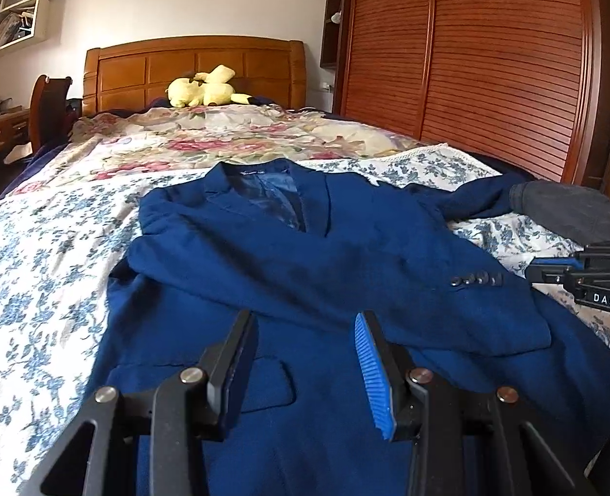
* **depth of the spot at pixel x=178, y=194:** 47.5 cm
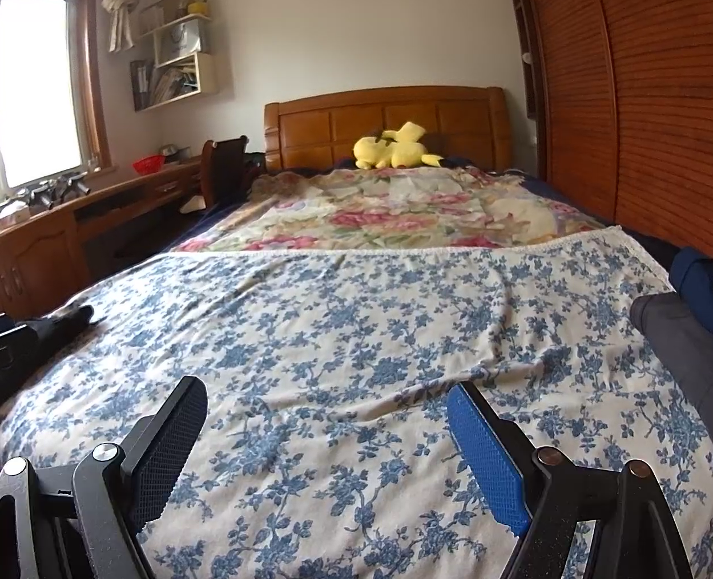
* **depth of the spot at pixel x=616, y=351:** 37.8 cm
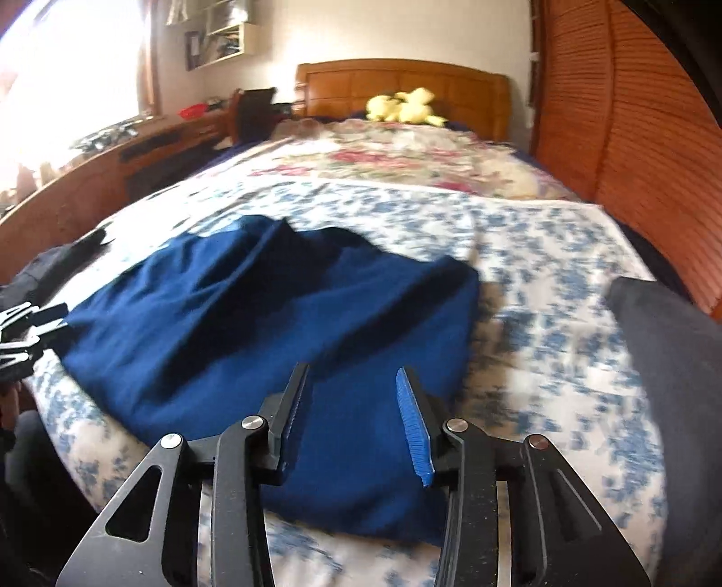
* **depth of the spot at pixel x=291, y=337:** 24.6 cm
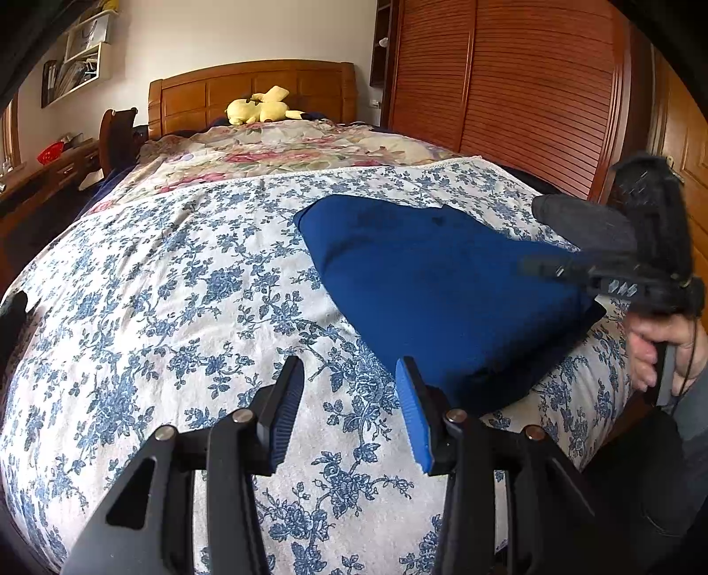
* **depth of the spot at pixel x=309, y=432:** 16.2 cm
